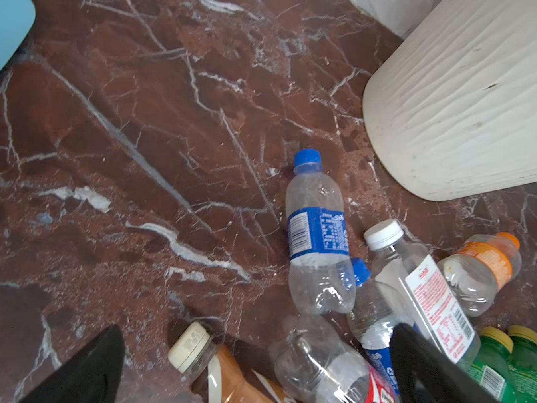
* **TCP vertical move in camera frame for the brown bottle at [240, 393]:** Down
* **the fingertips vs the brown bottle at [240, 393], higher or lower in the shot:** Higher
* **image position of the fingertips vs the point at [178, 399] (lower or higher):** Higher
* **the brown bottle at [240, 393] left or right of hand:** Left
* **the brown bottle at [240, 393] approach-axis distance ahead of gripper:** 54 mm
